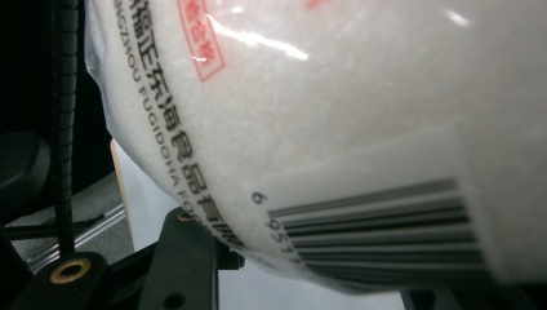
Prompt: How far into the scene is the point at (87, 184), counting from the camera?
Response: 117.7 cm

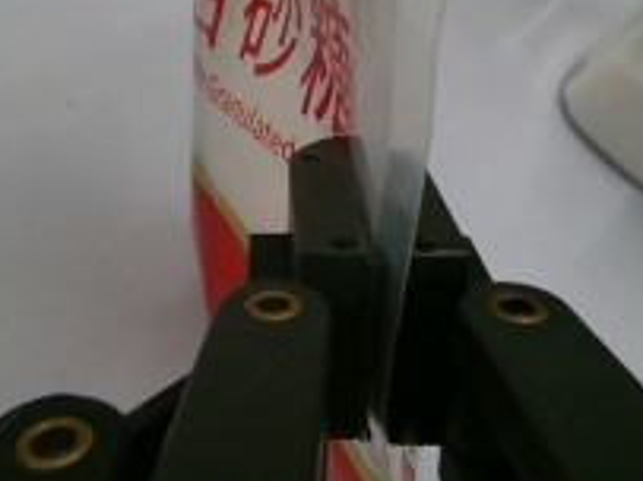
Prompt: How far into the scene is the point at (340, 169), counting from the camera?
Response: 10.6 cm

